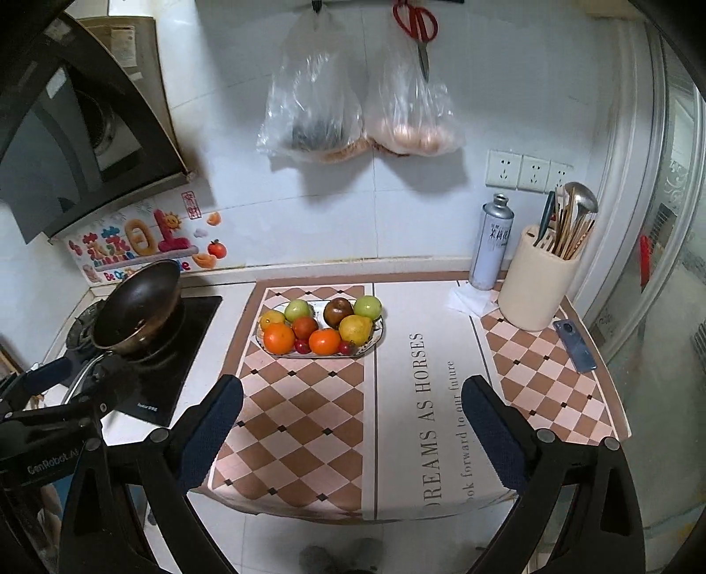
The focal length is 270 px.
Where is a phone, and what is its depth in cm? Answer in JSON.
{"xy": [573, 345], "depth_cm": 47.0}
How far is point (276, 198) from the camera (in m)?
0.591
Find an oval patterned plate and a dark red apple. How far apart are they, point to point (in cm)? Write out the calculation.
Oval patterned plate: pixel (380, 329), depth ≈ 55.4 cm
Dark red apple: pixel (338, 311), depth ≈ 55.4 cm
Gap in the image plane ≈ 9.3 cm
Depth gap = 55.4 - 55.4 = 0.0 cm
Total distance = sqrt(gap in the image plane^2 + depth gap^2) = sqrt(9.3^2 + 0.0^2) = 9.3 cm
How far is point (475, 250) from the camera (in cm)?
61.3
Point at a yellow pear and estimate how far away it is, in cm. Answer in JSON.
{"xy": [355, 329], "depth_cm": 51.1}
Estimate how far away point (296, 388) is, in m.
0.494
